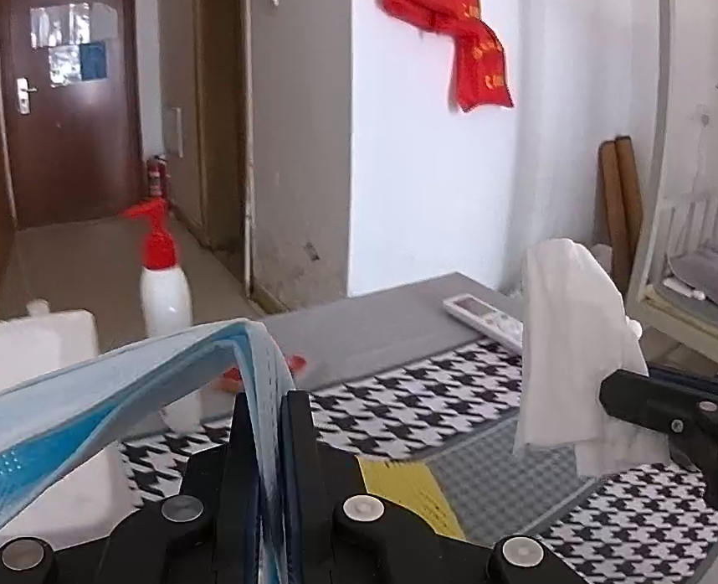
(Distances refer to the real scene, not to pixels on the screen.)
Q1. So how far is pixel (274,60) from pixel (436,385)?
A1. approx. 162.0 cm

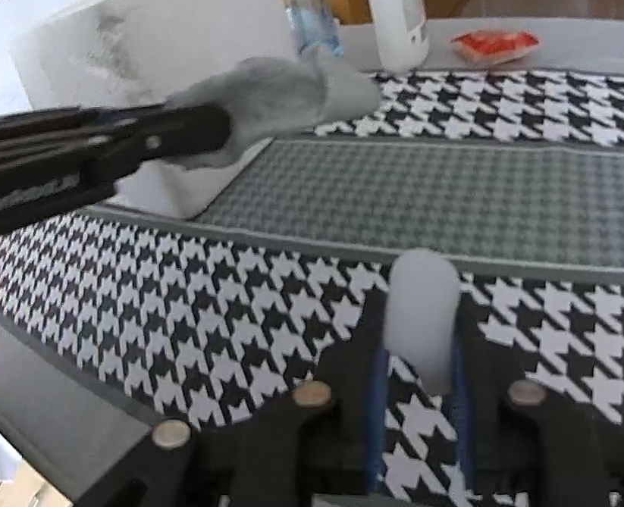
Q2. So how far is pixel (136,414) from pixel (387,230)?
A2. approx. 17.2 cm

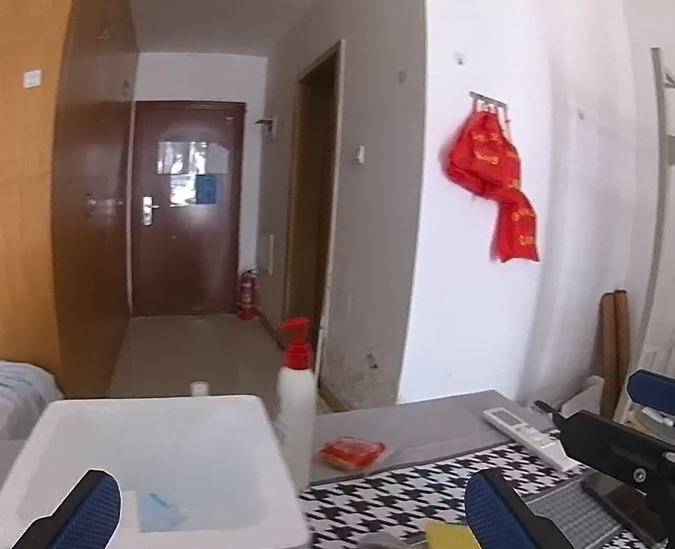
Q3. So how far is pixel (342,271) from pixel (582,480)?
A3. approx. 172.1 cm

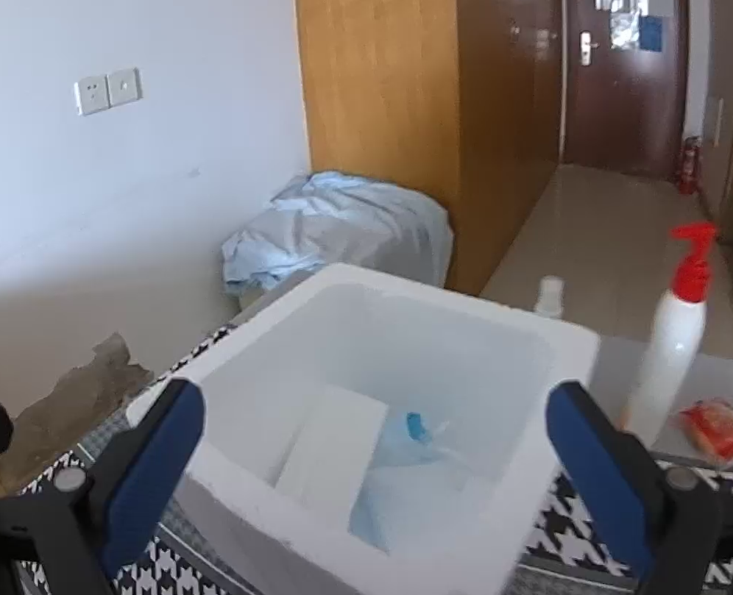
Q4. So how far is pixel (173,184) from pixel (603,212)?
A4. approx. 249.6 cm

